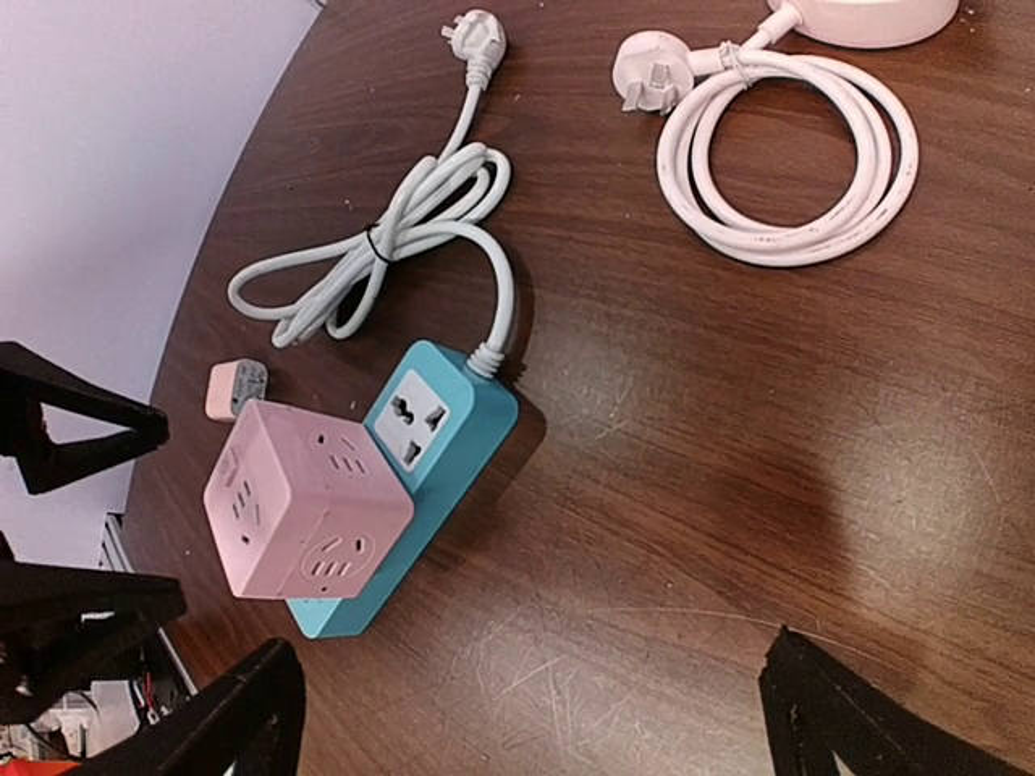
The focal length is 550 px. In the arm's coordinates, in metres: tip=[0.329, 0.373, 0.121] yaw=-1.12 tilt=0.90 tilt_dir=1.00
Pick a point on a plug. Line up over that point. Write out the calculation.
Plug: at (308, 505)
Spot straight below the gripper: (699, 613)
Error right in the image ≈ -0.104 m
Error up in the image ≈ 0.039 m
Image right, in the arm's axes = (cos(yaw), sin(yaw)) = (cos(-1.12), sin(-1.12)) = (0.436, -0.900)
Image up, in the arm's axes = (-sin(yaw), cos(yaw)) = (0.900, 0.436)
Move = error right · image right + error up · image up = -0.104 · (0.436, -0.900) + 0.039 · (0.900, 0.436) = (-0.010, 0.111) m
Goal = tip + move = (0.329, 0.373) + (-0.010, 0.111) = (0.319, 0.484) m
Length of the move = √((-0.010)² + 0.111²) = 0.111 m
Already lined up (within 0.02 m)? 0.111 ≥ 0.02, so no
